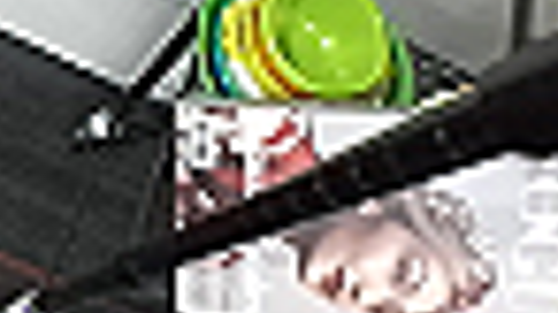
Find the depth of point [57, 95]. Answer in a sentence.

The distance between the lens and point [57, 95] is 116.1 centimetres.

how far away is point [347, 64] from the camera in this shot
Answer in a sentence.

Looking through the camera, point [347, 64] is about 57.9 centimetres away.

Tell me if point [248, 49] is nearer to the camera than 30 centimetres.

no

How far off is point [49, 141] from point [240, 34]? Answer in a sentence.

The direct distance between point [240, 34] and point [49, 141] works out to 68.7 centimetres.

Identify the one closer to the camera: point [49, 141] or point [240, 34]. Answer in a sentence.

Of point [49, 141] and point [240, 34], the lower depth value goes to point [240, 34].

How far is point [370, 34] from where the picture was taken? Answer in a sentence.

The distance from the camera to point [370, 34] is 56.6 centimetres.

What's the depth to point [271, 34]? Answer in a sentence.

Looking through the camera, point [271, 34] is about 55.6 centimetres away.

